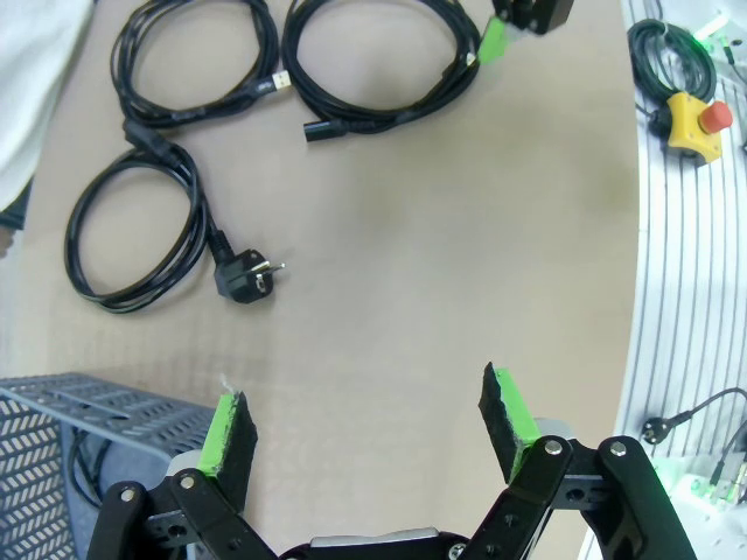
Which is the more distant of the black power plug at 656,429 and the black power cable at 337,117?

black power plug

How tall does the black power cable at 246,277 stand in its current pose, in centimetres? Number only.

3.4

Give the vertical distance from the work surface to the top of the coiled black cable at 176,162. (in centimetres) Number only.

2.0

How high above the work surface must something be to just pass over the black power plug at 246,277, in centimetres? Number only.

2.9

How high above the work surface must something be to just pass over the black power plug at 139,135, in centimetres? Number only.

3.7

